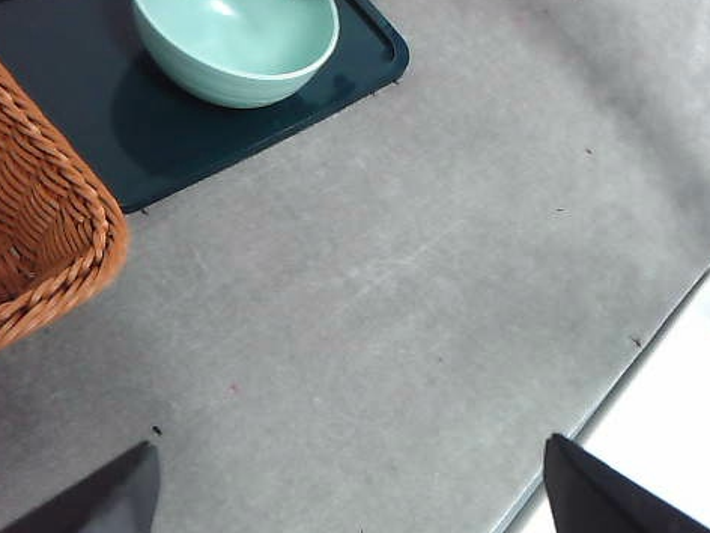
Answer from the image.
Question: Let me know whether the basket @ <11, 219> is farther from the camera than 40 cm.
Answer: nope

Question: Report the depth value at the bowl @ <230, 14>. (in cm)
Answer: 45.8 cm

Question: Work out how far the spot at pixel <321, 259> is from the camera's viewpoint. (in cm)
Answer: 40.6 cm

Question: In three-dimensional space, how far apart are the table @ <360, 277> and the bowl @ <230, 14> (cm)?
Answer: 19.8 cm

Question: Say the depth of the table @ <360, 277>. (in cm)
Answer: 41.0 cm

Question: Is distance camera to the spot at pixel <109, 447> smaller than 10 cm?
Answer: nope

